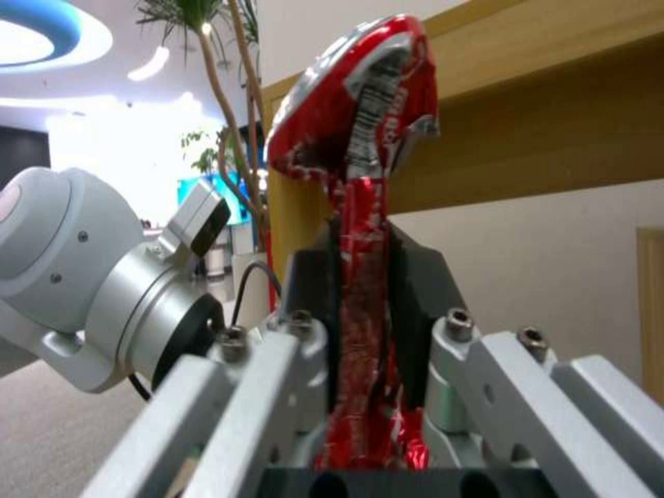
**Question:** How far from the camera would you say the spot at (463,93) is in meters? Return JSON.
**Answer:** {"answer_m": 0.503}

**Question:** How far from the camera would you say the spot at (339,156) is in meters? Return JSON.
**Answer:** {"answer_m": 0.122}

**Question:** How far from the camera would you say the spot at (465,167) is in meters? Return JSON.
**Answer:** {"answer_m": 0.830}

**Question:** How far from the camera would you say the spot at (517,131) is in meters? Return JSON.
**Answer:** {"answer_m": 0.765}

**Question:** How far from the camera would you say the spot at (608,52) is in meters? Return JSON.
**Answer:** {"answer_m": 0.419}

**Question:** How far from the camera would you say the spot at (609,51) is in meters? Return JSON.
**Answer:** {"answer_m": 0.417}

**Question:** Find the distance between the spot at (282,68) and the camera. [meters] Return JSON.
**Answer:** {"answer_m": 1.629}

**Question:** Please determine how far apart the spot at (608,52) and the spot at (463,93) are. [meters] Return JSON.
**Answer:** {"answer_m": 0.173}

